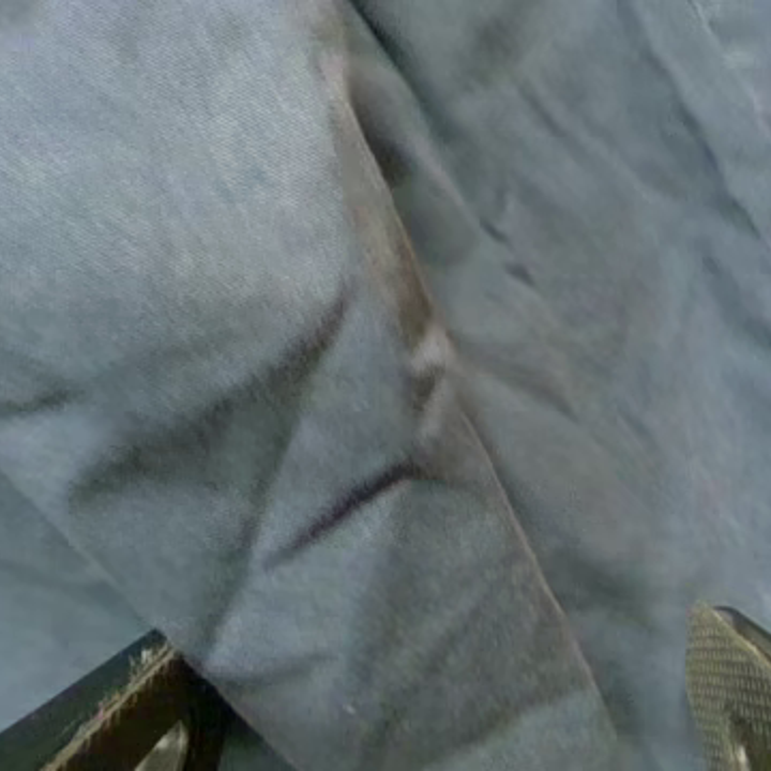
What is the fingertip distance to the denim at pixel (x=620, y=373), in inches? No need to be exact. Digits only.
2
